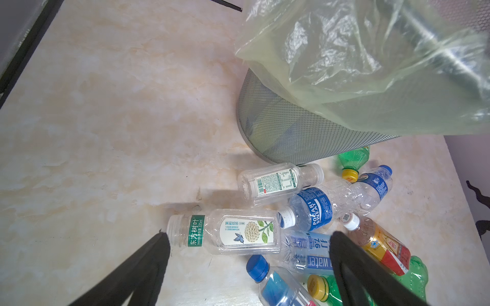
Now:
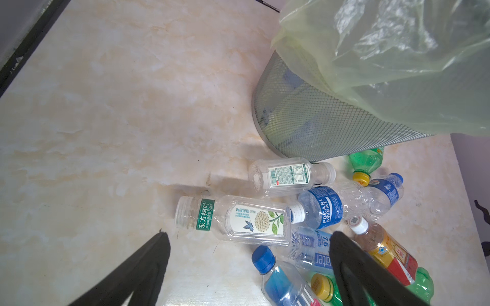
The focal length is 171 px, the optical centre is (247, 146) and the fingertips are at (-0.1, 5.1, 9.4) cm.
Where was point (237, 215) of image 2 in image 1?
[227, 229]
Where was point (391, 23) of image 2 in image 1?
[334, 51]
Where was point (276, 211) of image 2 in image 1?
[265, 220]
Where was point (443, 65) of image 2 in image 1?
[385, 86]
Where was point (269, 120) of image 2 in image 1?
[253, 129]
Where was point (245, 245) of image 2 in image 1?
[239, 256]
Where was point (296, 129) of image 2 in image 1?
[279, 137]
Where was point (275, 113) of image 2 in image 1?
[258, 122]
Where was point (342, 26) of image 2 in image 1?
[290, 57]
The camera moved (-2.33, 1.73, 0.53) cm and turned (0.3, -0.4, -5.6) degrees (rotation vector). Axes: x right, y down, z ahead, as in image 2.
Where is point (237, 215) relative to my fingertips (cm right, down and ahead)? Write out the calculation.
In image 1: (227, 229)
Lens distortion: small
Without the rotation = (227, 229) rotated by (-0.3, 0.4, 5.6) degrees = (220, 228)
Parallax in x = 220 - 237 = -17 px
Pixels from centre = 220 - 247 = -27 px
Depth = (focal length × move right - pixels from centre × move ahead) / parallax = (171 × (-2.33) - (-27) × 0.53) / (-17) = (-398.43 - (-14.31)) / (-17) = -384.12 / (-17) = 22.6 cm
Right of the camera ≈ -1.4 cm
Down from the camera ≈ 8.7 cm
From the fingertips = (right, down, depth) - fingertips = (-1.4, 8.7, 22.6) - (-0.1, 5.1, 9.4) = (-1.3, 3.6, 13.2) cm
Between the fingers? no
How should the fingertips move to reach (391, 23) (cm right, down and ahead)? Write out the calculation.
In image 1: (334, 51)
Lens distortion: small
Without the rotation = (334, 51) rotated by (-0.3, 0.4, 5.6) degrees = (344, 61)
Parallax in x = 344 - 391 = -47 px
Pixels from centre = 344 - 247 = 97 px
Depth = (focal length × move right - pixels from centre × move ahead) / parallax = (171 × (-2.33) - 97 × 0.53) / (-47) = (-398.43 - 51.41) / (-47) = -449.84 / (-47) = 9.6 cm
Right of the camera ≈ 8.1 cm
Down from the camera ≈ -6.4 cm
From the fingertips = (right, down, depth) - fingertips = (8.1, -6.4, 9.6) - (-0.1, 5.1, 9.4) = (8.2, -11.5, 0.2) cm
Between the fingers? no
